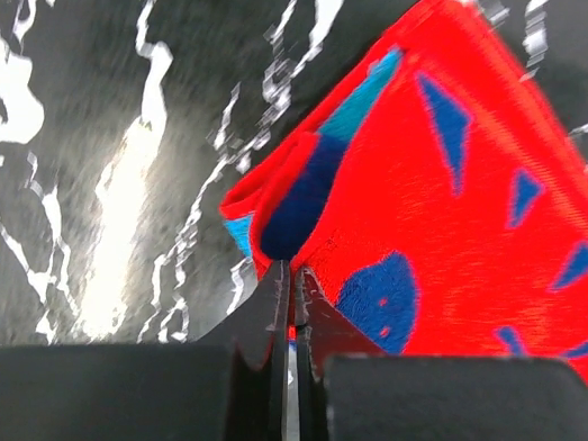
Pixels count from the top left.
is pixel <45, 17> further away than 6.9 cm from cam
Yes.
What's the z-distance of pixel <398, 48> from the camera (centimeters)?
17.8 cm.
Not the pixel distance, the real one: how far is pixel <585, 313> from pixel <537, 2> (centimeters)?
14.4 cm.
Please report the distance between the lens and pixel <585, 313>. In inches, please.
8.1 in.
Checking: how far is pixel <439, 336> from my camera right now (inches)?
7.9 in.
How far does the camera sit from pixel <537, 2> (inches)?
7.3 in.
